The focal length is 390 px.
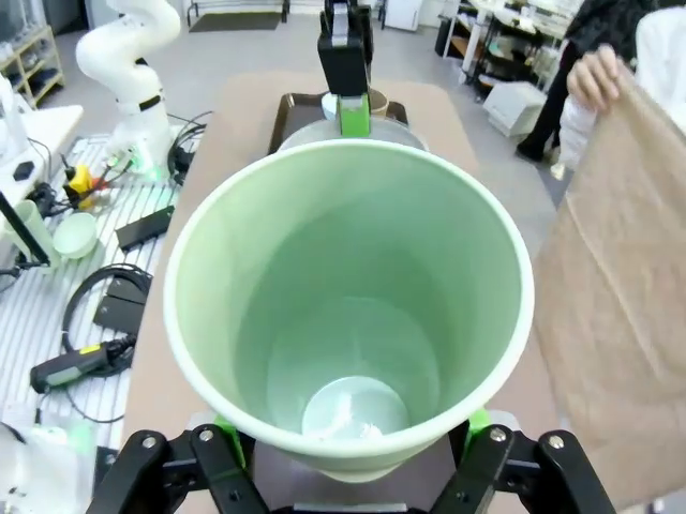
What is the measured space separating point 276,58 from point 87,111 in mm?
1583

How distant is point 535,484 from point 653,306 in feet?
1.248

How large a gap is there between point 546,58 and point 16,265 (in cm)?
377.6

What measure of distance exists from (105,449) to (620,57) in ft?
8.998

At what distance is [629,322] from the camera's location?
369mm

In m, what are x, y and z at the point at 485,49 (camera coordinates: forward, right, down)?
(2.502, 1.076, -1.662)

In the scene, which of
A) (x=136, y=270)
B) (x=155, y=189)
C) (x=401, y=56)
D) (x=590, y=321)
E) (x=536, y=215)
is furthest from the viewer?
(x=401, y=56)

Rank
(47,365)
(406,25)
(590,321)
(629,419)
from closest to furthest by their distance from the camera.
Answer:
(629,419), (590,321), (47,365), (406,25)

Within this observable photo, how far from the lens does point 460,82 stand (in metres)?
2.907

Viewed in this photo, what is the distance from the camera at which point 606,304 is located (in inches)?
16.21

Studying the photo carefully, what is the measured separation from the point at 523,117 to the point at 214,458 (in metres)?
2.782

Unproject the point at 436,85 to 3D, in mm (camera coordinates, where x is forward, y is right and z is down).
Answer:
(2824, 746, -1467)

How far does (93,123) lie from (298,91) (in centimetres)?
221.0

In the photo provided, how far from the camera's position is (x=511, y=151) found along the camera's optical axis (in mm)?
2395

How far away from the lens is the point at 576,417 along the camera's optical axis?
45.3 cm

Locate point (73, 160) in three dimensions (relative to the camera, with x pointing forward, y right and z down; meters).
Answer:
(0.902, -0.783, -0.311)

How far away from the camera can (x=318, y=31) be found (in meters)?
3.290

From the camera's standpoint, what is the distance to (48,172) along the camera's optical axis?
2.721 ft

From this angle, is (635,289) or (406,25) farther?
(406,25)

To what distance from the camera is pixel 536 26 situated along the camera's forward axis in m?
2.291

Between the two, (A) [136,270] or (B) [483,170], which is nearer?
(A) [136,270]

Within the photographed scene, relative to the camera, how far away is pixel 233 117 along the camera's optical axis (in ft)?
2.667

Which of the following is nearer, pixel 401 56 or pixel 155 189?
pixel 155 189
